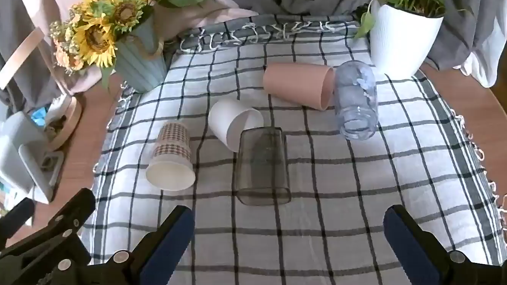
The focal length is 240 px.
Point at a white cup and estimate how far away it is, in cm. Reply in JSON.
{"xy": [231, 116], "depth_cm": 31.0}
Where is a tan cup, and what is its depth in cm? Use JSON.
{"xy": [303, 83], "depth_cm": 35.2}
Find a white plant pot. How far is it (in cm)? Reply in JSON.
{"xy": [402, 37], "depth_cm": 34.5}
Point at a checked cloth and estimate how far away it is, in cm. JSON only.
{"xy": [307, 272], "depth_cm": 25.3}
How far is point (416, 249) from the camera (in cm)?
7.1
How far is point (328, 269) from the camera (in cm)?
25.2
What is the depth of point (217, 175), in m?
0.336
